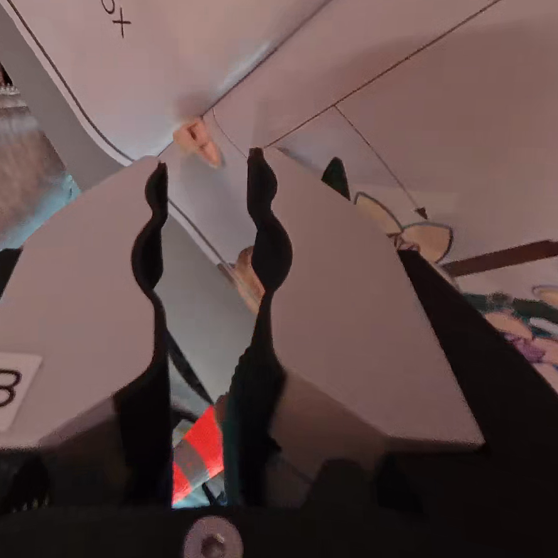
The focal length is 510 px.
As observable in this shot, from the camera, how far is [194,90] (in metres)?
0.146

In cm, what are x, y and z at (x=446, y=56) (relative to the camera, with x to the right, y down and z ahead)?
(3.3, -4.6, 10.2)

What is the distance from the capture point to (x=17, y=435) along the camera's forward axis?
2.49 inches

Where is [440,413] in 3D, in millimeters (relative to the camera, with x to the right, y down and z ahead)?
(20, 17, 73)

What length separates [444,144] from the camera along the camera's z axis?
11.6 centimetres

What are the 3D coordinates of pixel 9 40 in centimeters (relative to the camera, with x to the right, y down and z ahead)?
(-11.2, -9.9, 18.5)

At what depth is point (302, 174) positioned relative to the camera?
117 millimetres

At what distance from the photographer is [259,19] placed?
0.117m

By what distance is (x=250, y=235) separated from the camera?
17.9 centimetres

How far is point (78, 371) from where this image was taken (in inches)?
2.78

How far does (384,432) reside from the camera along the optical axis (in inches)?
2.74

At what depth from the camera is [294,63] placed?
0.121 m
